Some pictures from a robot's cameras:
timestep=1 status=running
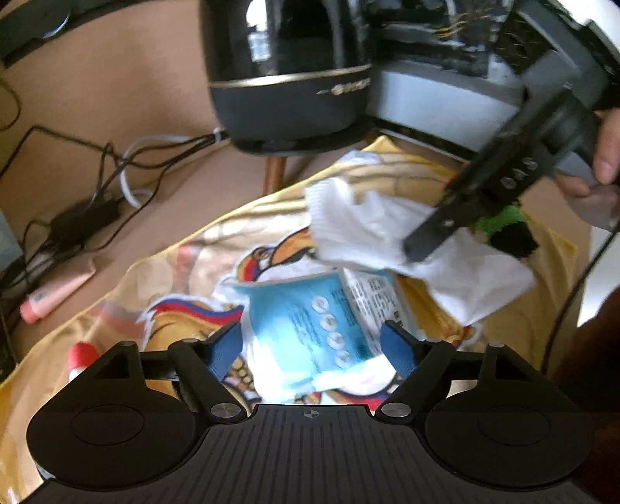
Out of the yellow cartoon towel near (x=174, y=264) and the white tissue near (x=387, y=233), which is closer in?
white tissue
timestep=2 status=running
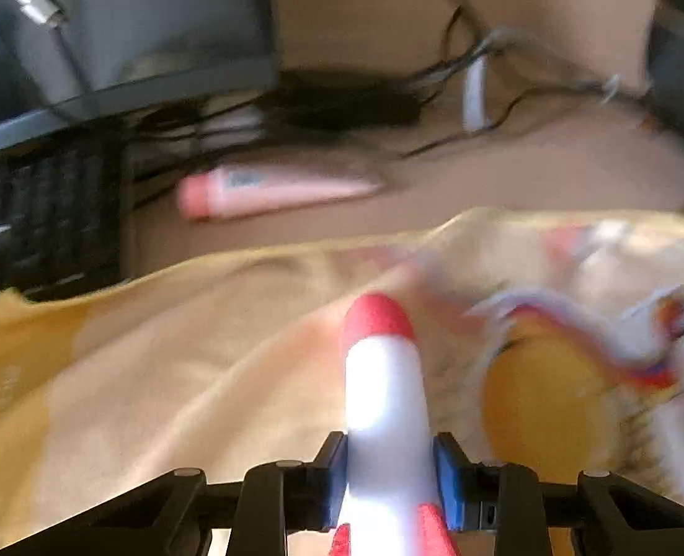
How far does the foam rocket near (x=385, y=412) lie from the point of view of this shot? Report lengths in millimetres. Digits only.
142
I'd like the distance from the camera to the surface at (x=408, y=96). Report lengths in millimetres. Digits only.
369
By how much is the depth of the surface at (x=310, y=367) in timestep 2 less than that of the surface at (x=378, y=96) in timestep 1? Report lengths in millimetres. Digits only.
210
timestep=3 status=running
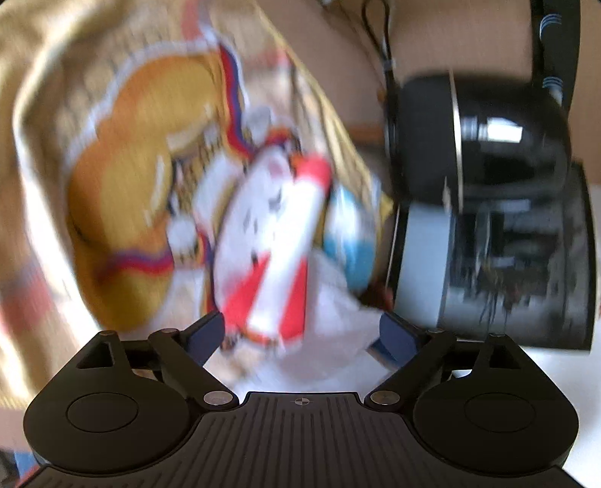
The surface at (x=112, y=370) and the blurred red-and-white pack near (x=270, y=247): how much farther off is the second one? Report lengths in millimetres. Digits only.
175
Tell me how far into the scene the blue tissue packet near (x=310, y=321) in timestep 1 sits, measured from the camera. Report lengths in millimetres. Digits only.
145
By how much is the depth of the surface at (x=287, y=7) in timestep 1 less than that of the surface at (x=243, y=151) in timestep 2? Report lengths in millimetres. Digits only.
127
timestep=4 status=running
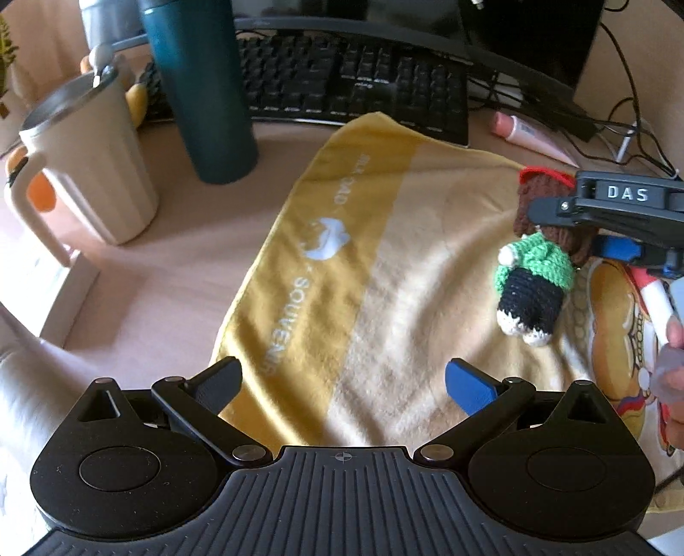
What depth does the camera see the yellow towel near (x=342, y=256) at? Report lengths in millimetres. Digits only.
231
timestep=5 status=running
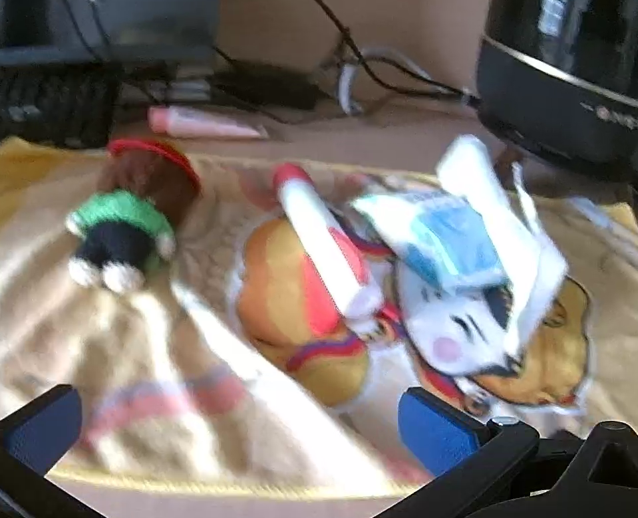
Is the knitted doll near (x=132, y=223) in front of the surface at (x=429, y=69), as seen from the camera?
Yes
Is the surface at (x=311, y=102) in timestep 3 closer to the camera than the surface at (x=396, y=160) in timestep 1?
Yes
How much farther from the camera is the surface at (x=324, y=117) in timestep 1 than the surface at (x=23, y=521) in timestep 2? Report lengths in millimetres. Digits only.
137
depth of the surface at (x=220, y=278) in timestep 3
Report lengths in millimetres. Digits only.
197
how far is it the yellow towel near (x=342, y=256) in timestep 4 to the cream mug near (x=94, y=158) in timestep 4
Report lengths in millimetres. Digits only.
196
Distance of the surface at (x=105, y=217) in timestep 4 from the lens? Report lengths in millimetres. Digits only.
196
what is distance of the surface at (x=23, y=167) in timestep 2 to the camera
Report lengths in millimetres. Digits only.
260
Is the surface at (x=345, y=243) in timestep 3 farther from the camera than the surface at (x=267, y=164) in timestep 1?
No
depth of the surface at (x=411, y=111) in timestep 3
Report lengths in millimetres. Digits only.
279
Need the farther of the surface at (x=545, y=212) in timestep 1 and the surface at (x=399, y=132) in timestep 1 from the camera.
surface at (x=399, y=132) in timestep 1
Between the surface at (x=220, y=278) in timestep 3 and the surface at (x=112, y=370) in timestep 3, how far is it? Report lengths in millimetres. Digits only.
136
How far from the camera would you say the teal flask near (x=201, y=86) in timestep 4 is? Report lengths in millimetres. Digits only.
181
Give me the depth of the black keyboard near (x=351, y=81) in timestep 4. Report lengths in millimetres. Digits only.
289
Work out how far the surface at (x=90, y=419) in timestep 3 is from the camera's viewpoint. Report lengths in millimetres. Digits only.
42
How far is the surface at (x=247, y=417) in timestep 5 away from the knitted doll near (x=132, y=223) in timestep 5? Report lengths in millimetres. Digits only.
148
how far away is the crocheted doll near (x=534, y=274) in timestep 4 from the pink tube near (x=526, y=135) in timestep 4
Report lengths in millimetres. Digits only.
211
